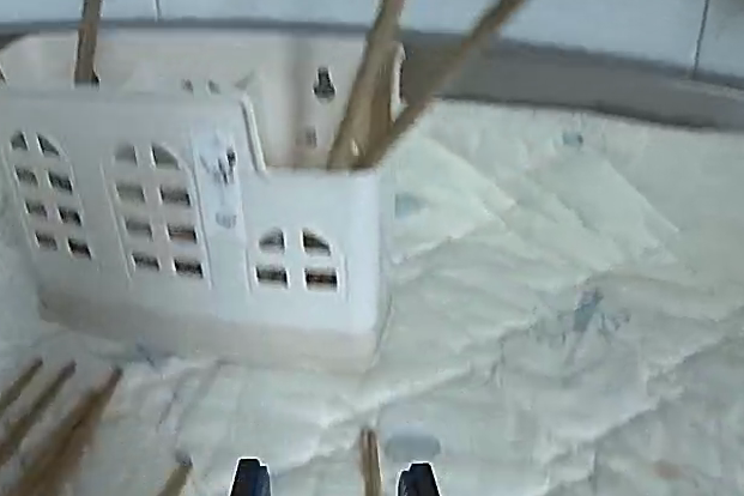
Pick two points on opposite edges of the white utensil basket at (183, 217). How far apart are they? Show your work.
True span: about 15.9 cm
Edge pixels: (172, 352), (184, 31)
Apparent span = sqrt((184 - 172)^2 + (352 - 31)^2) = 321 px
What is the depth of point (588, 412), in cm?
32.6
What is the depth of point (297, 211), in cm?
30.4
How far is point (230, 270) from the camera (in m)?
0.330
